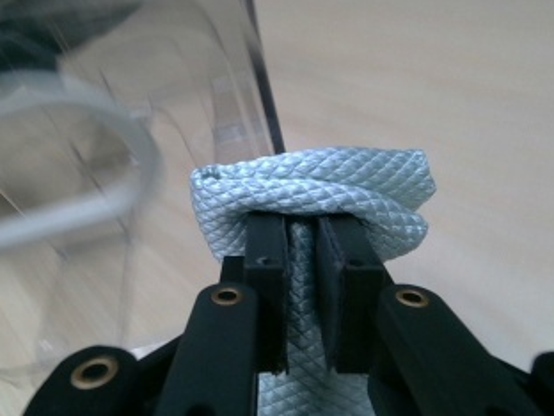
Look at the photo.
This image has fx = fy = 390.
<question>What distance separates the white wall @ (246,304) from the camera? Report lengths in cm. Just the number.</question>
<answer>No white wall visible.</answer>
<question>Locate a folded pale-blue cloth and estimate the distance from the camera (cm).</question>
<answer>(313,194), 9.1 cm</answer>
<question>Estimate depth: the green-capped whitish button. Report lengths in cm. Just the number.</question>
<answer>No green-capped whitish button in view.</answer>
<question>Which is closer: the spot at (540,310), the spot at (473,88)?</question>
<answer>spot at (540,310)</answer>
<question>In terms of depth, which comes first from the camera: the oval handle cut-out or the spot at (103,79)?</question>
<answer>oval handle cut-out</answer>
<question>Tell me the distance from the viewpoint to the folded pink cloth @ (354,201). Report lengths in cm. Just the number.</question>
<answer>Not in frame.</answer>
